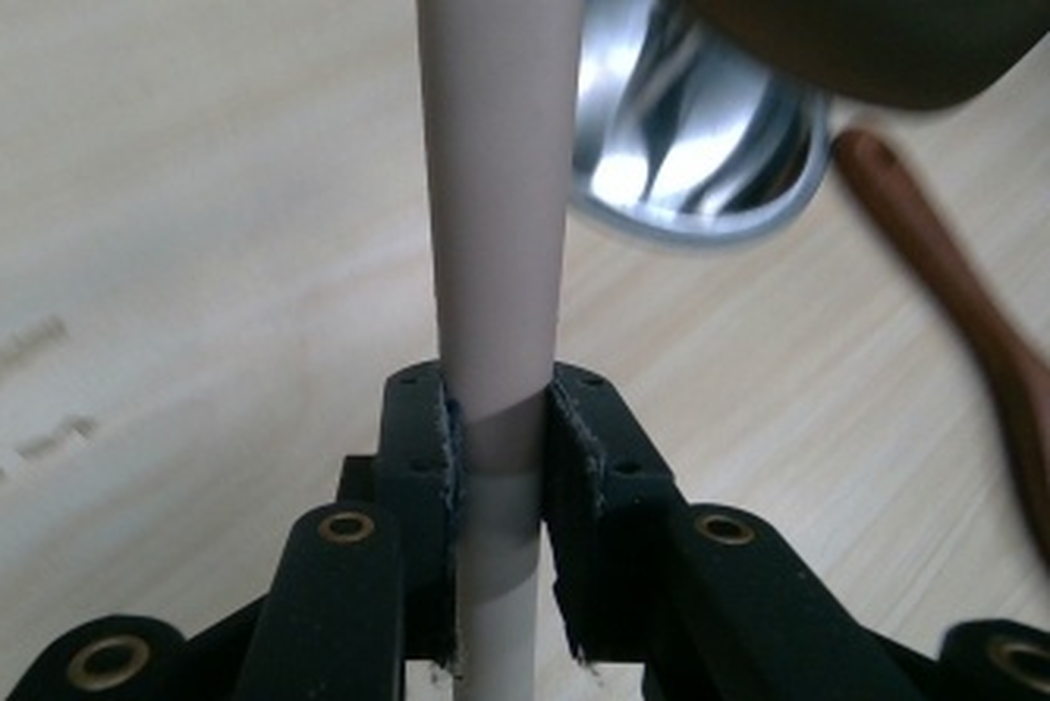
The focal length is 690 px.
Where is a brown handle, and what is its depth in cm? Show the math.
Location: (881, 180)
Edge pixels: (847, 133), (1013, 370)
Span in pixels = √((1013 - 847)² + (370 - 133)²) = 289 px
Physical span ≈ 10.1 cm
Distance = focal length · physical span / span in pixels = 690 · 10.1 / 289 = 24.1 cm
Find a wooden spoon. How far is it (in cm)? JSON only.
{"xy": [1048, 410], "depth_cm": 22.6}
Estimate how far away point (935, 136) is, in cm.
28.0
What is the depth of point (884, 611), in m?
0.207
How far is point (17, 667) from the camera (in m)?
0.153
